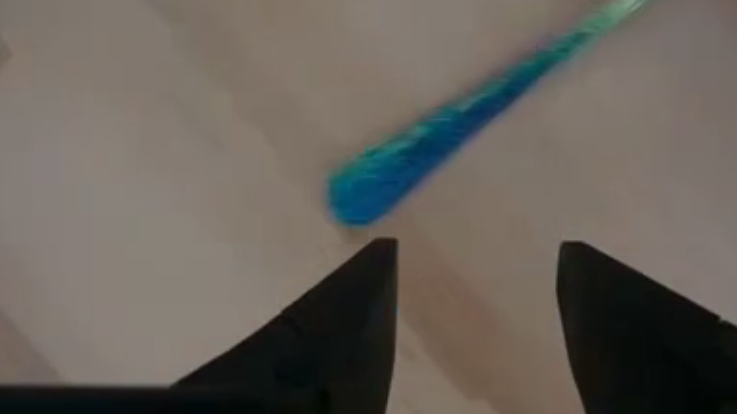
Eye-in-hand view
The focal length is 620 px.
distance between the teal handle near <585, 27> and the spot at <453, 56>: 3.8 centimetres
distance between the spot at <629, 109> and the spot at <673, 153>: 1.8 centimetres
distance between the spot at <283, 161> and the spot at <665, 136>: 11.3 centimetres
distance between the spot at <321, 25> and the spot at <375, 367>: 12.4 centimetres
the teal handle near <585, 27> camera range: 16.5 centimetres
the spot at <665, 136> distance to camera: 16.6 centimetres
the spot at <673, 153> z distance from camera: 16.7 centimetres
